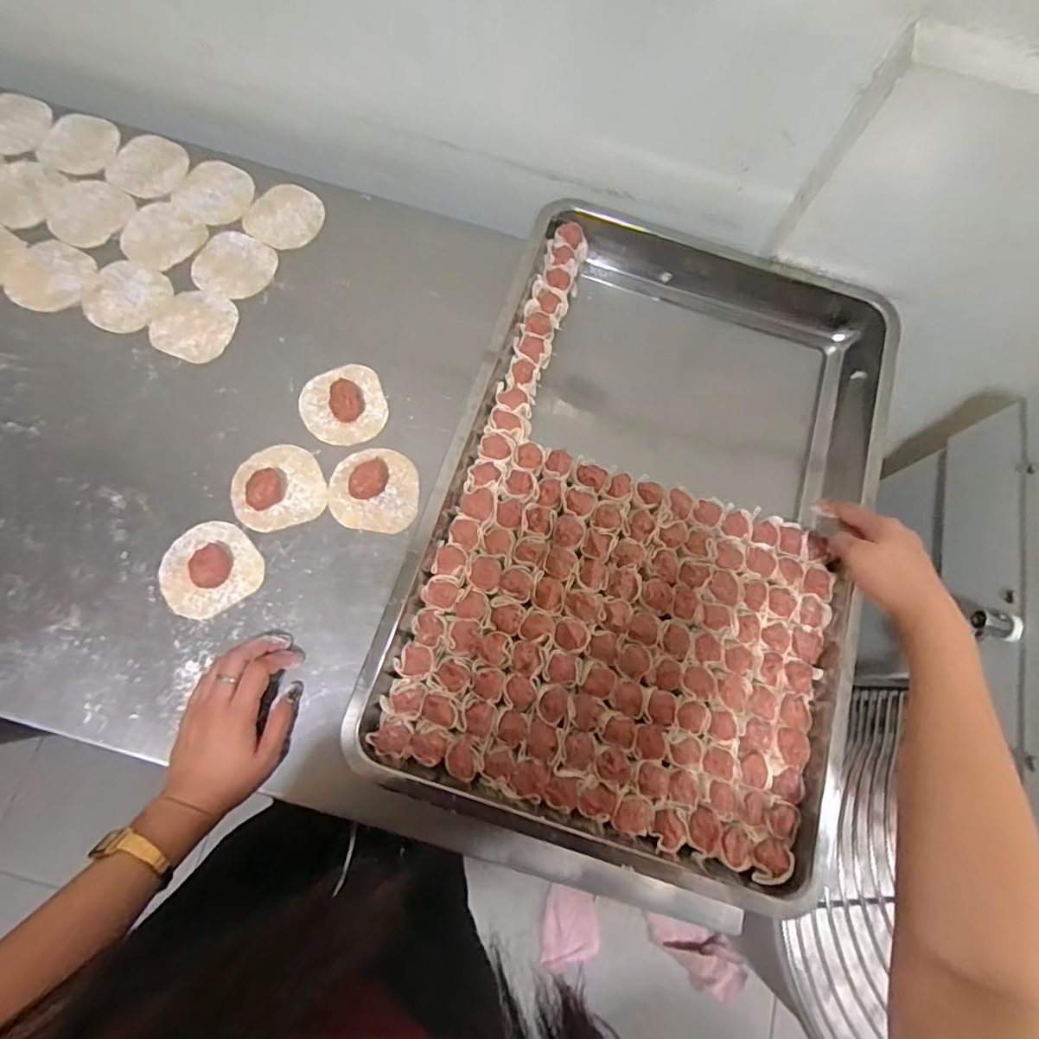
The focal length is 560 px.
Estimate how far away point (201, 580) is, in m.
0.491
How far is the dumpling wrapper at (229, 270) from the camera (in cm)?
59.8
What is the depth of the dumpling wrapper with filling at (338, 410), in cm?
55.8
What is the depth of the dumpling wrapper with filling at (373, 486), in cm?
53.6
